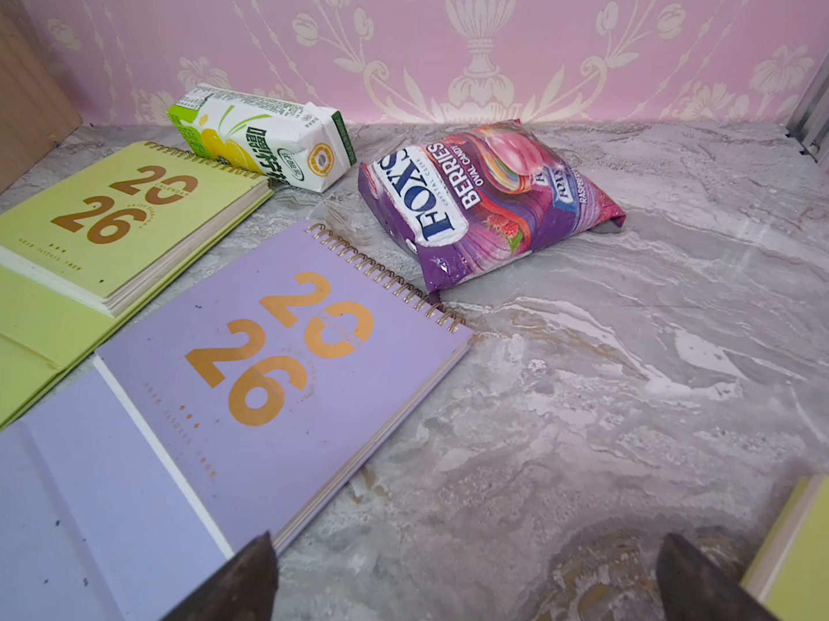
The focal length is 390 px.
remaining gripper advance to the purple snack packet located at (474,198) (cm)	18.9
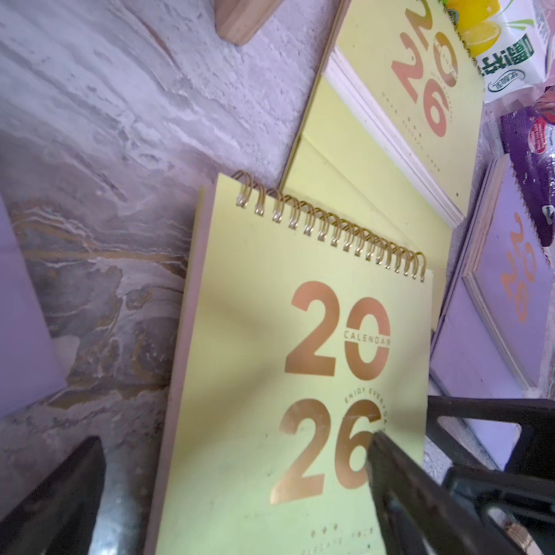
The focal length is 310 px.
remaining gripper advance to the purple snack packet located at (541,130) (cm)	25.6
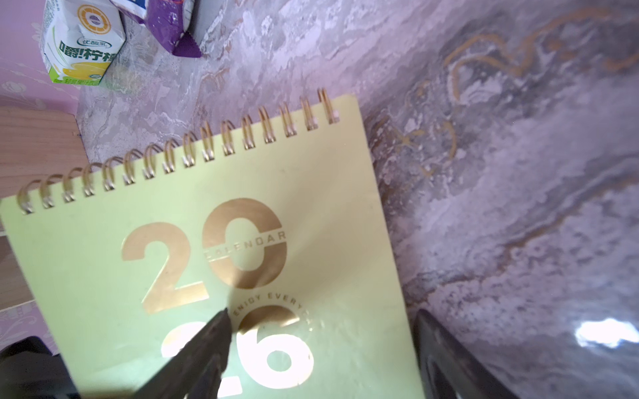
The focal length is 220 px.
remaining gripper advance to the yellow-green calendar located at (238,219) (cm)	1.4
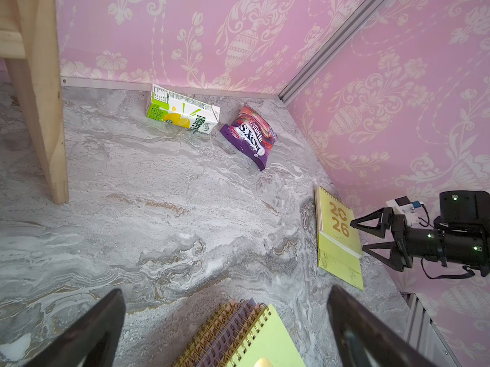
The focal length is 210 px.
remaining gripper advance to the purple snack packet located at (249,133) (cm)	40.9
